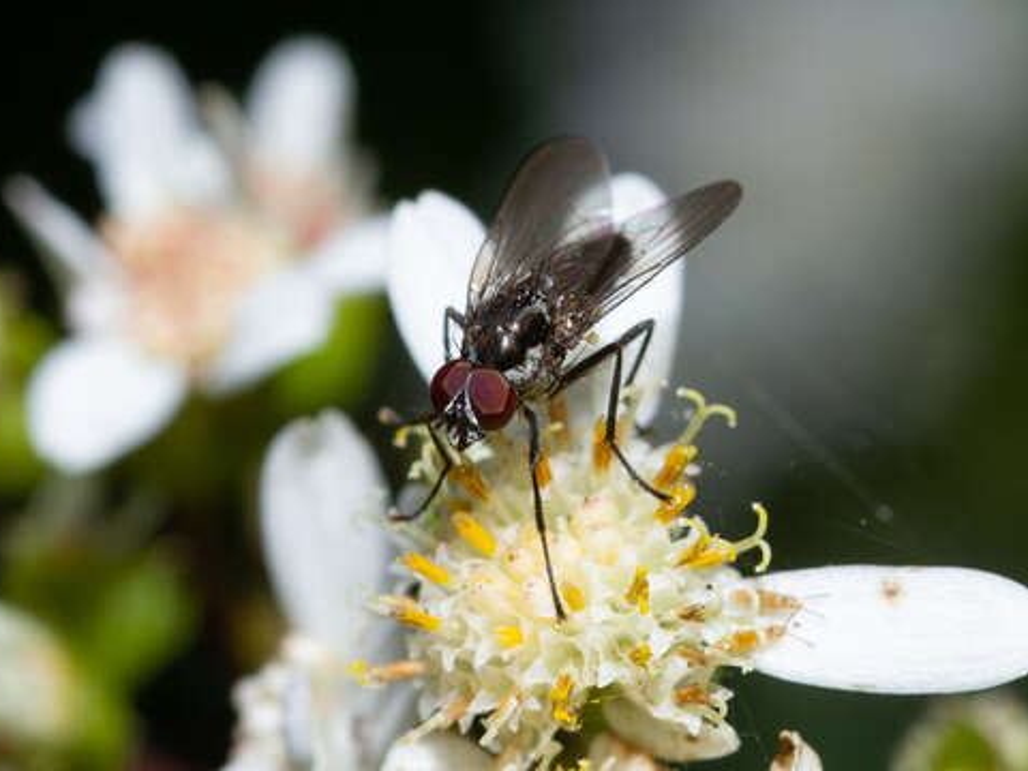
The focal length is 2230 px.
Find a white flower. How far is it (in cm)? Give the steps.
Location: (198, 245)
Edge pixels: (52, 459), (330, 48)
Apparent size = sqrt((330 - 52)**2 + (459 - 48)**2) = 496 px
True size ~ 1.3 cm
Depth = focal length * true size / apparent size = 2230 * 1.3 / 496 = 5.8 cm
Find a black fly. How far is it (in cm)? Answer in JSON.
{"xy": [555, 303], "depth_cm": 4.0}
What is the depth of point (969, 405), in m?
0.053
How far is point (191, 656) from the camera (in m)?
0.051
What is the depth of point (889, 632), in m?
0.036
